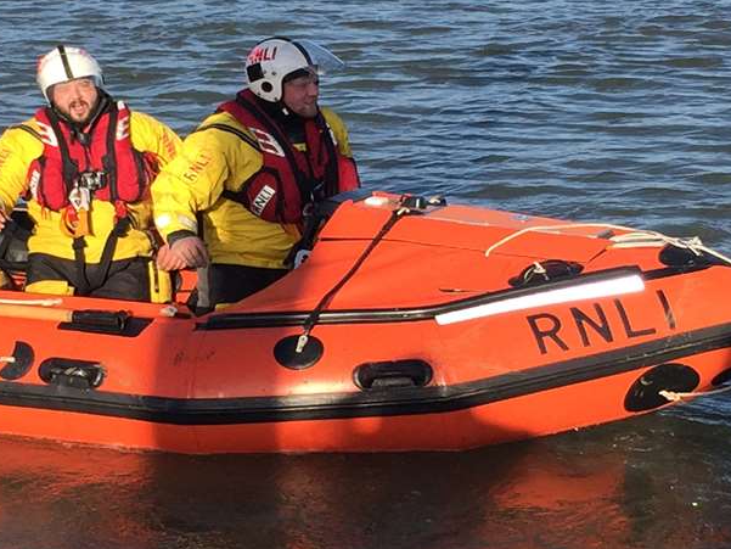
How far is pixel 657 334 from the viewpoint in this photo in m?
6.59

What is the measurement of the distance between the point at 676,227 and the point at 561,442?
2843 millimetres

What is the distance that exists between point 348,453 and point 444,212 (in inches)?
41.8

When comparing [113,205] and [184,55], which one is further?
[184,55]

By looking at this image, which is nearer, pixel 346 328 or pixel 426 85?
pixel 346 328

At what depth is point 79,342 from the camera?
6654 mm

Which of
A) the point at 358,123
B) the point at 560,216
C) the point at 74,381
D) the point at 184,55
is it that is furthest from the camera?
the point at 184,55

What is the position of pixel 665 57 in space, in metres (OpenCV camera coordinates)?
(2.27, -1.66, 14.08)

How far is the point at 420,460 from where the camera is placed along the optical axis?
6.71 meters

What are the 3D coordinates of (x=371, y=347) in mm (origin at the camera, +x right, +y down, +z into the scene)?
(17, 260, 6569)

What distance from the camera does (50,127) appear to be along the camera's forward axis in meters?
6.72

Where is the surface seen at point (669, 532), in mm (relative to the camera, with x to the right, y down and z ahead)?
(989, 844, 6190)

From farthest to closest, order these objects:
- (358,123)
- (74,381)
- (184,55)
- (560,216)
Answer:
(184,55) > (358,123) > (560,216) > (74,381)

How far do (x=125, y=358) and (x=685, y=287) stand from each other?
203cm

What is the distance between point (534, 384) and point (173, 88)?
717 centimetres

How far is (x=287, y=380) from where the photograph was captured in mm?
6507

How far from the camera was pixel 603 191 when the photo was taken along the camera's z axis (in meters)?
10.2

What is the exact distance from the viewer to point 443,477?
259 inches

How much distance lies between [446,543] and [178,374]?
1.16m

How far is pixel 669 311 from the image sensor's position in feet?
21.7

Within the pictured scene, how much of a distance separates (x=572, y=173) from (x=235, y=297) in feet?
13.2

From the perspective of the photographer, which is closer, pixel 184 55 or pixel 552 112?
pixel 552 112

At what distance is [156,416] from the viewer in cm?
655
